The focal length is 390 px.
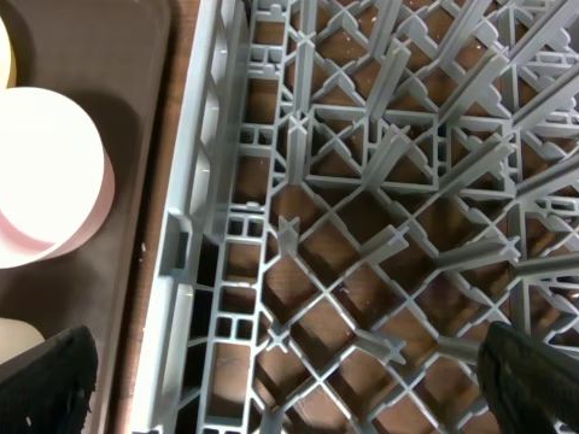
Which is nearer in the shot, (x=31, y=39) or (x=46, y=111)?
(x=46, y=111)

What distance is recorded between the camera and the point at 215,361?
0.257 metres

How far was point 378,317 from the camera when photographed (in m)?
0.265

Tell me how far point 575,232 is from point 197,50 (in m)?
0.265

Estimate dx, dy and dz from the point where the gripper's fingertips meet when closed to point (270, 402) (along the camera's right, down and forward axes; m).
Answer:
(-0.010, 0.086, 0.160)

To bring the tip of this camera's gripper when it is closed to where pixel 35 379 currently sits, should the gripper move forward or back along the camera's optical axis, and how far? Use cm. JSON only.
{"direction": "back", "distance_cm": 2.2}

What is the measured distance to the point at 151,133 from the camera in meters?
0.296

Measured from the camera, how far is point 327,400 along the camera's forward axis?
0.256 m

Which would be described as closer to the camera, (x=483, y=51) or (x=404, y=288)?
(x=404, y=288)

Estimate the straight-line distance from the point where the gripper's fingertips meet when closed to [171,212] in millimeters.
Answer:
108

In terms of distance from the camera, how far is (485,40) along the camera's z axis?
0.302 m

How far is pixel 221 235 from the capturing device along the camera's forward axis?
25.5 cm

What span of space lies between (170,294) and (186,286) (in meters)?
0.023

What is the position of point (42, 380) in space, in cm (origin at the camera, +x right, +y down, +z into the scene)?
(-4.8, 3.2, 7.4)

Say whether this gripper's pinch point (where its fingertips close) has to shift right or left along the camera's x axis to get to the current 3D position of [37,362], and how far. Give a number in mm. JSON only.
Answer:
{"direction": "left", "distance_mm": 46}

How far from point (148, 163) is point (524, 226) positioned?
0.884 ft

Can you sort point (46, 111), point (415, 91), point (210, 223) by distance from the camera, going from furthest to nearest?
point (415, 91) → point (46, 111) → point (210, 223)

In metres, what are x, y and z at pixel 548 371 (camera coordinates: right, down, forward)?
(0.048, 0.029, 0.073)

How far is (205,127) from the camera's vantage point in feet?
0.732

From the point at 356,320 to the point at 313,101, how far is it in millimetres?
160

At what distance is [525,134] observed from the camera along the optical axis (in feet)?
0.928

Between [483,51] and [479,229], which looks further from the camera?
[483,51]

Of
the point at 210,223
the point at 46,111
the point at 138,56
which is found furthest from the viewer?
the point at 138,56

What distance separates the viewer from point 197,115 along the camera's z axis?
0.641ft

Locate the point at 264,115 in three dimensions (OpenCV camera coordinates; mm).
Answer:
(-19, -77, 296)

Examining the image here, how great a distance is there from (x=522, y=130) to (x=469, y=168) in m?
0.088

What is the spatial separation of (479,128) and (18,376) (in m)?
0.301
